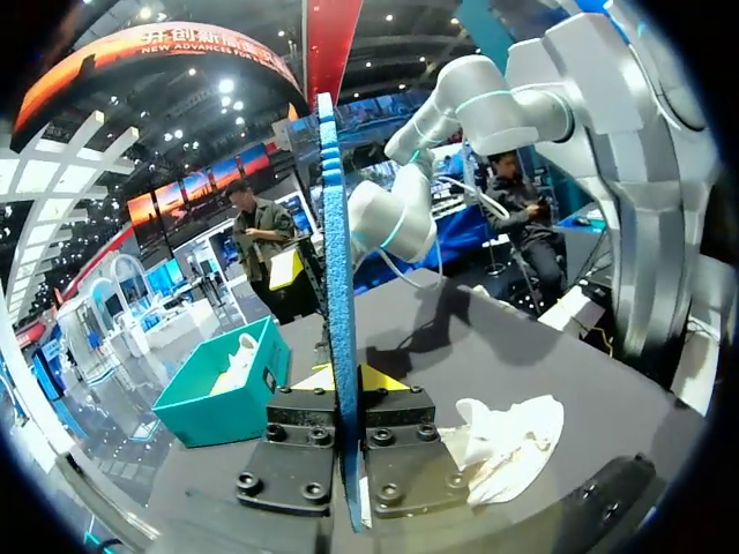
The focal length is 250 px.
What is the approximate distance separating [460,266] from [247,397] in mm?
2783

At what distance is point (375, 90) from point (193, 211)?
5.278 metres

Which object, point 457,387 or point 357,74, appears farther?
point 357,74

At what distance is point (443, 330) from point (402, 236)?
0.920 ft

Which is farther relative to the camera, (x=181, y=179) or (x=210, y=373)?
(x=181, y=179)

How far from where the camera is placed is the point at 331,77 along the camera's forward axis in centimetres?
332.5

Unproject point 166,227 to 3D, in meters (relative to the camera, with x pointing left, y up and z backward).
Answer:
(5.103, 1.270, -4.802)

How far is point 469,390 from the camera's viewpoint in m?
0.371

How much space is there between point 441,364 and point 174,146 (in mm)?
6419

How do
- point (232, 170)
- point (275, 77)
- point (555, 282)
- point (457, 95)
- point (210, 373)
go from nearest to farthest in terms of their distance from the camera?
point (457, 95)
point (210, 373)
point (555, 282)
point (275, 77)
point (232, 170)

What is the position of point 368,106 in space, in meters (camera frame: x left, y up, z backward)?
(-0.081, 1.977, -2.352)

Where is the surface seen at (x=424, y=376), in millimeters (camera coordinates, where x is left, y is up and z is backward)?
(-126, -203, -454)

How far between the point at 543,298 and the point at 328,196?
5.789ft

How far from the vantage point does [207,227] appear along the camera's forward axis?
513.6cm

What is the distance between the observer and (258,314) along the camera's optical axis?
14.236 ft

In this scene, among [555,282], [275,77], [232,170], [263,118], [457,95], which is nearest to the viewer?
[457,95]

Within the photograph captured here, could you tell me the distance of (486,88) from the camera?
27.5 centimetres

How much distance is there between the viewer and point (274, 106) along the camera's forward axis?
4323 millimetres

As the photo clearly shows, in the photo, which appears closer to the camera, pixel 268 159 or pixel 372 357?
pixel 372 357

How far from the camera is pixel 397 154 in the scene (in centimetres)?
64.7

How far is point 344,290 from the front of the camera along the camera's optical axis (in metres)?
0.077

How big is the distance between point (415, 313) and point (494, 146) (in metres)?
0.514

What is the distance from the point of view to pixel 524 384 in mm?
319
